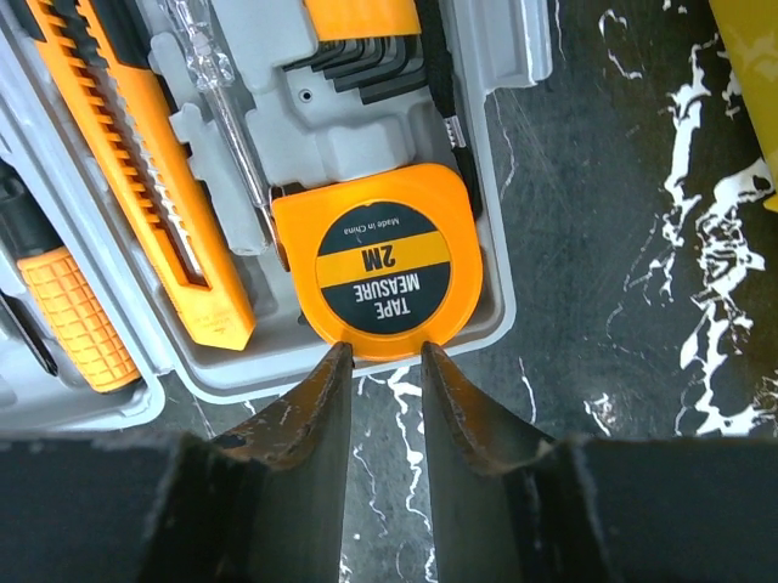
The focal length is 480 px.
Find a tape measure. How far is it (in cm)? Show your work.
Location: (382, 245)
Endpoints: (297, 288), (477, 245)
Size in the image = sqrt((477 - 297)**2 + (288 - 245)**2) = 185 px
Actual size ~ 5.5 cm
Distance = focal length * actual size / size in the image = 480 * 5.5 / 185 = 14.3 cm
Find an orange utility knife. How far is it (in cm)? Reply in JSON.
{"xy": [92, 49], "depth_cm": 12.6}
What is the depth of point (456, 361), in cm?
19.5
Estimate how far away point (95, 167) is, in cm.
13.9
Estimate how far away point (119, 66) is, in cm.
12.5
